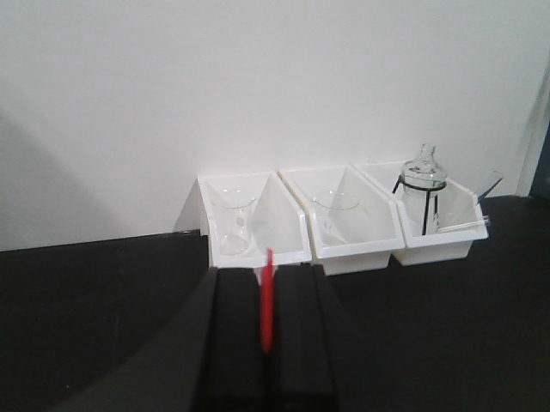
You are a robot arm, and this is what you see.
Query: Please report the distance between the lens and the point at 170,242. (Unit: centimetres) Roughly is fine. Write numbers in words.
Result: Seventy-nine centimetres
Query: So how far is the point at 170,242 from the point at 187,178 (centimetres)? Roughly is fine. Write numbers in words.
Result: Twelve centimetres
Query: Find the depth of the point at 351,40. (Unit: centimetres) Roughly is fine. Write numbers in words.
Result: Seventy-seven centimetres
